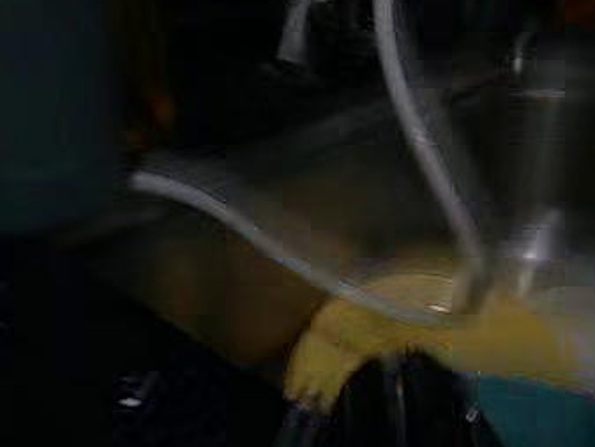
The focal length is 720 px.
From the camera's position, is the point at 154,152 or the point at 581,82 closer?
the point at 154,152

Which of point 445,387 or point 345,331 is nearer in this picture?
point 445,387

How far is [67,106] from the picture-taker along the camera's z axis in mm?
331

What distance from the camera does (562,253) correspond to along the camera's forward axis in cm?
64.4

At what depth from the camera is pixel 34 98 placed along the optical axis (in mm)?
319

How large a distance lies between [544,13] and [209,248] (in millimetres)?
451

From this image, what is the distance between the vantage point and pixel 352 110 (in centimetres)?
51.3

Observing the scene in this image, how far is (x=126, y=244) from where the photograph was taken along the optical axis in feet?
1.327

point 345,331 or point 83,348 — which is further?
point 345,331

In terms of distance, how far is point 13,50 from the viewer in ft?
1.002

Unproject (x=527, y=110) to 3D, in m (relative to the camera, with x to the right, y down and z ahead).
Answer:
(0.207, -0.102, 0.631)

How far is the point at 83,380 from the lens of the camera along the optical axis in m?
0.251

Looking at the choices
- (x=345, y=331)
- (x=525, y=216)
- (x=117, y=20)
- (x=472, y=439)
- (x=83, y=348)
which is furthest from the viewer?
(x=525, y=216)

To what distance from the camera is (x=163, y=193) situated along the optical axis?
411mm

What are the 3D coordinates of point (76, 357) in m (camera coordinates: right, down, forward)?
(-0.080, 0.049, 0.264)

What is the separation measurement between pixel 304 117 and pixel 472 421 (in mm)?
425

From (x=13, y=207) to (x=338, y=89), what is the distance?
274 mm

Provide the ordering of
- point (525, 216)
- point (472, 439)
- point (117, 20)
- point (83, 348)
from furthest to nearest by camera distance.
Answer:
point (525, 216) → point (117, 20) → point (83, 348) → point (472, 439)

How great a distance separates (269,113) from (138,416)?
0.300 m

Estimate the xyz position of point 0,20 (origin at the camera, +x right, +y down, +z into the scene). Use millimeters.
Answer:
(-120, -83, 298)

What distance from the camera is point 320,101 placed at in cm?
51.7

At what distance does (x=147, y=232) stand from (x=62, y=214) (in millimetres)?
74

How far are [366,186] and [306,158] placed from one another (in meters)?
0.070
